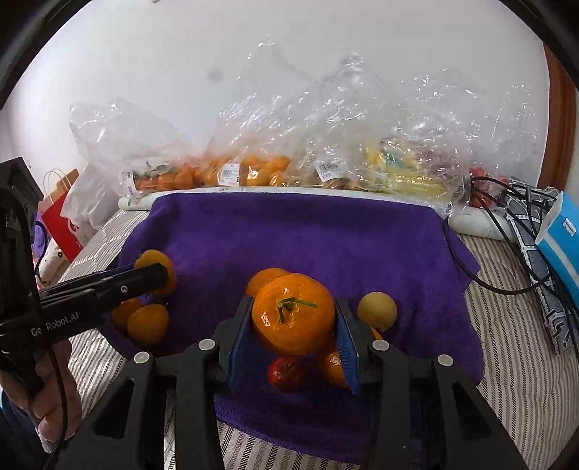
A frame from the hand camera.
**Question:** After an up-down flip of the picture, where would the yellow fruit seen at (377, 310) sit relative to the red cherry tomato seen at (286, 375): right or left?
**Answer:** right

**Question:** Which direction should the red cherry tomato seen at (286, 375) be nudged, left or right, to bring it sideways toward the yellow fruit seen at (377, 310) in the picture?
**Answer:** right

